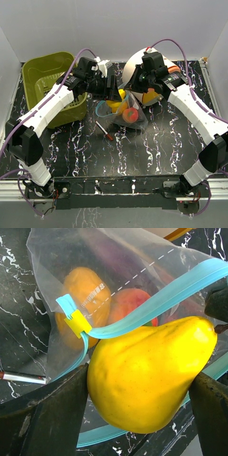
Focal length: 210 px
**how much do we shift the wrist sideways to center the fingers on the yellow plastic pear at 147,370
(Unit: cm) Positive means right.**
0.6

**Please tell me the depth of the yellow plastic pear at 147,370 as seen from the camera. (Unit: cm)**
11.4

